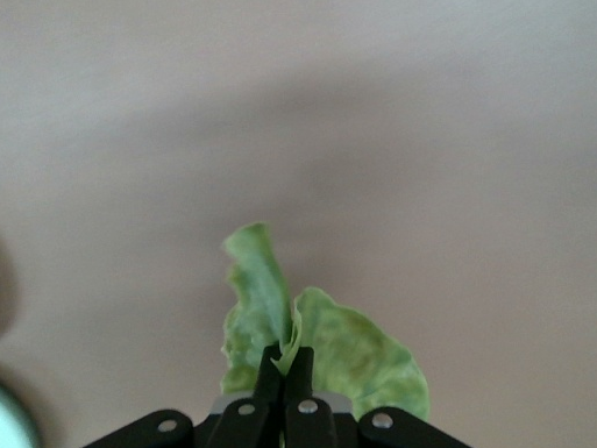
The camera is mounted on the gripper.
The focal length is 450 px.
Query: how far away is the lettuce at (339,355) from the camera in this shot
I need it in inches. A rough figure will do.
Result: It's roughly 7 in from the lens.
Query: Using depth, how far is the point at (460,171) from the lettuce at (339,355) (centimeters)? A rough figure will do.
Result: Roughly 20 cm in a straight line.
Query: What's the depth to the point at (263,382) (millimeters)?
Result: Its depth is about 135 mm.
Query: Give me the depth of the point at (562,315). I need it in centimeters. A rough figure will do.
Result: 34 cm.
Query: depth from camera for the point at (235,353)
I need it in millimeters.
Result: The point at (235,353) sits about 168 mm away.
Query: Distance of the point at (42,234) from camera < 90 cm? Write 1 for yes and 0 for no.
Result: 1
